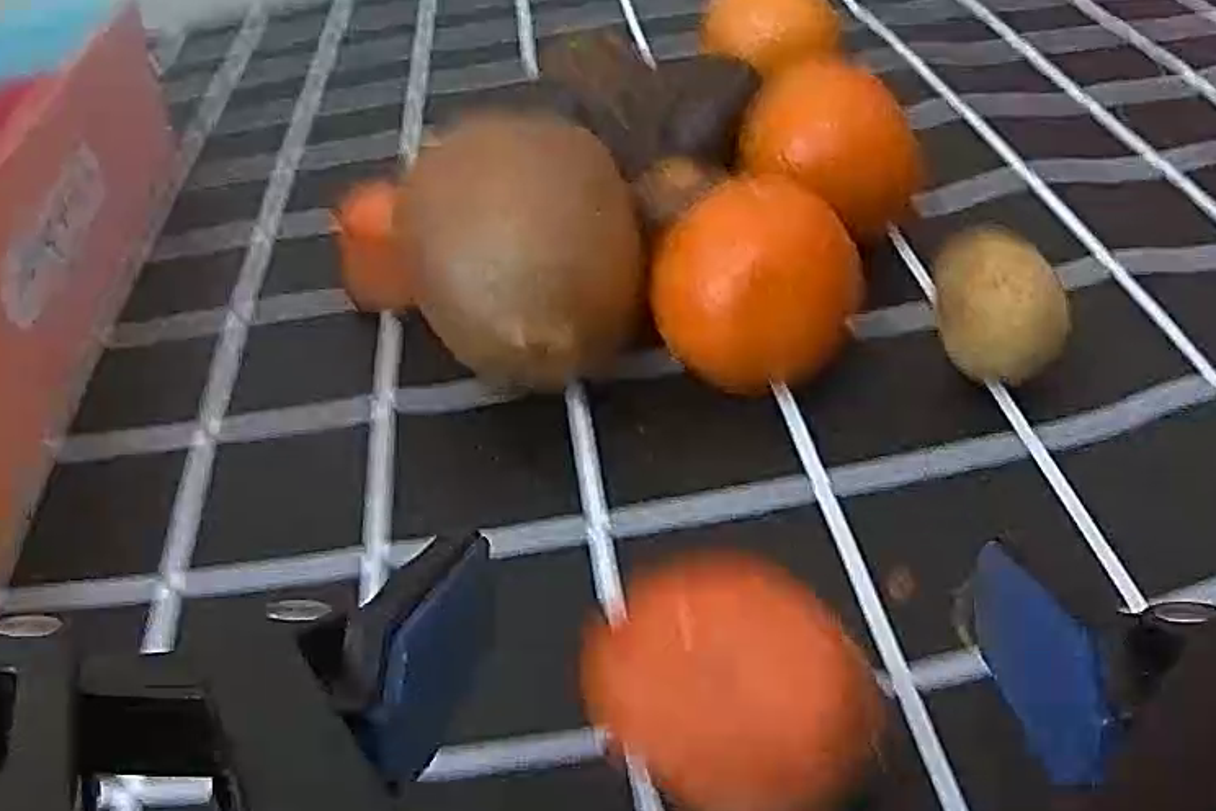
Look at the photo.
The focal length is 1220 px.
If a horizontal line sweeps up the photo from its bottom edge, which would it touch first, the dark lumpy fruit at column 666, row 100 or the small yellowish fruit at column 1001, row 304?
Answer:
the small yellowish fruit
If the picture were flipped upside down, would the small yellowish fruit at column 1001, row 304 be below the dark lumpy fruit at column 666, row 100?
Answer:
no
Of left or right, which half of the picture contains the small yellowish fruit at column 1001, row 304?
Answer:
right
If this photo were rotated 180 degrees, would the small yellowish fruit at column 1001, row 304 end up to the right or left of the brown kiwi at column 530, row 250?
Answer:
left
